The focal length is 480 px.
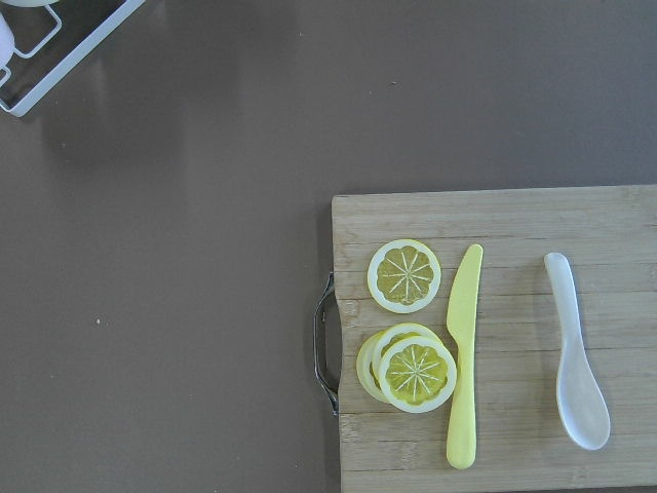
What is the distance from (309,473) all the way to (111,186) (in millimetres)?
290

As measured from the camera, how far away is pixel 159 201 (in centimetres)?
40.3

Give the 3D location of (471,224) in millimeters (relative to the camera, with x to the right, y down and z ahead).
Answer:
(115, -20, 385)

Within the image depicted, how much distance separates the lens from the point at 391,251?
0.379 meters

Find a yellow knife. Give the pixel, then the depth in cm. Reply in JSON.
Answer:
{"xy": [464, 361], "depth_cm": 37.1}

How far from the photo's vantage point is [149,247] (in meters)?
0.400

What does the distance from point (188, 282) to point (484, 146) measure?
27.4 cm

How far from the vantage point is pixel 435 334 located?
0.377 metres

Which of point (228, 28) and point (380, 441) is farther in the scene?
point (228, 28)

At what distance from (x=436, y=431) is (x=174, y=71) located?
369mm

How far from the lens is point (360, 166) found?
1.324 feet

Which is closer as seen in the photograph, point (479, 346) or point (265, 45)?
point (479, 346)

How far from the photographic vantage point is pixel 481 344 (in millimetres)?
379

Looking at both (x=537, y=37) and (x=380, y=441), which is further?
(x=537, y=37)

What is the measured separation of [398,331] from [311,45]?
252mm

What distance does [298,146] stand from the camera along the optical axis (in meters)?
0.405

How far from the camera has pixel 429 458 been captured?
1.223 ft

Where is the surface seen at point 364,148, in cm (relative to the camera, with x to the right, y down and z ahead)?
(3.0, -8.5, 40.5)
